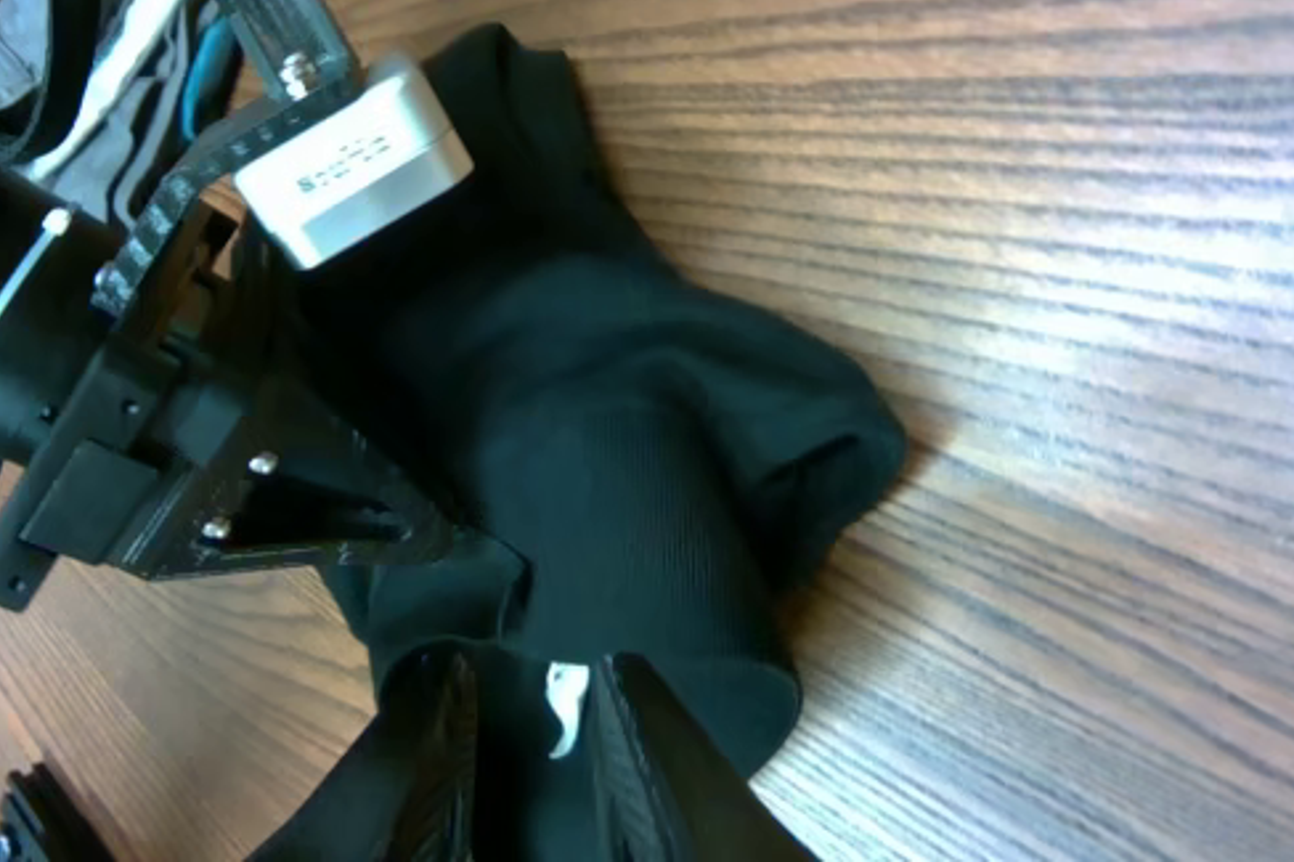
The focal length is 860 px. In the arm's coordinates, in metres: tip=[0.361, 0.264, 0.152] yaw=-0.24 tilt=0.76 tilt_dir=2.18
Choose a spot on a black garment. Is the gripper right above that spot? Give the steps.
Black garment: pixel (658, 438)
Going straight down, the gripper lands at: (888, 535)
Offset right in the picture ≈ -0.047 m
Offset up in the picture ≈ 0.024 m
Picture right, in the arm's axes = (cos(yaw), sin(yaw)) = (cos(-0.24), sin(-0.24)) = (0.971, -0.238)
Picture up, in the arm's axes = (-sin(yaw), cos(yaw)) = (0.238, 0.971)
Move = offset right × picture right + offset up × picture up = -0.047 × (0.971, -0.238) + 0.024 × (0.238, 0.971) = (-0.040, 0.034) m
Target = tip + move = (0.361, 0.264) + (-0.040, 0.034) = (0.321, 0.298) m
Distance to move = √((-0.040)² + 0.034²) = 0.052 m
Lined up (within 0.02 m)? 0.052 ≥ 0.02, so no
